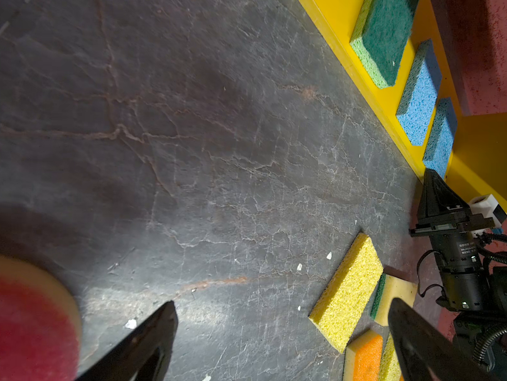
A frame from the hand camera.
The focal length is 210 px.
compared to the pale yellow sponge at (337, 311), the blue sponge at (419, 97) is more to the right in this shot.
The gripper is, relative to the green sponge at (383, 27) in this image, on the left.
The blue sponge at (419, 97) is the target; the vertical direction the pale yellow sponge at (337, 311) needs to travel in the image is up.
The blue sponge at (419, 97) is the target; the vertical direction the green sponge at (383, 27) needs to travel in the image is down.
